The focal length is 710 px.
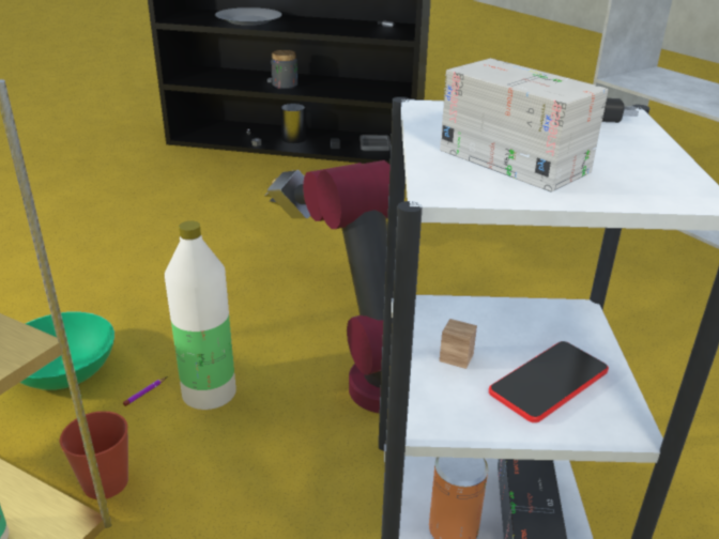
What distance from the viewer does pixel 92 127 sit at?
2.250 m

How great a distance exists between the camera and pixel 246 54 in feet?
7.111

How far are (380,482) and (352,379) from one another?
0.196 m

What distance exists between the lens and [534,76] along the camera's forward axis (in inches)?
24.47

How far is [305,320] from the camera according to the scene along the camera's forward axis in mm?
1369

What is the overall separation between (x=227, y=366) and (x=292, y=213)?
1.405ft

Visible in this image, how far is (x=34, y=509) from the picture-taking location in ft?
3.132

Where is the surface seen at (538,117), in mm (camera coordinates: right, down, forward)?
(147, -125, 580)

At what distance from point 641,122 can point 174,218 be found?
1224 millimetres

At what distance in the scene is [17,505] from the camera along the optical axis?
0.961m

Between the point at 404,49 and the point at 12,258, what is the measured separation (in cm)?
119.5

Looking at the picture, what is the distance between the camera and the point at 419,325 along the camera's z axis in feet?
2.893

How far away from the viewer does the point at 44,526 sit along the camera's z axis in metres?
0.931

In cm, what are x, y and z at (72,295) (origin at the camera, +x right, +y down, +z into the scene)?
(-57.3, 5.2, 142.9)

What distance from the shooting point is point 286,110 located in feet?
6.829

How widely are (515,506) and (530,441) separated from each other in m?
0.215

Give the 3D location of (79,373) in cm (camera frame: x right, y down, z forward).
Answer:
(-44.6, 16.6, 114.1)

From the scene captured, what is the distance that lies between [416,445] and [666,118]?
213.7cm
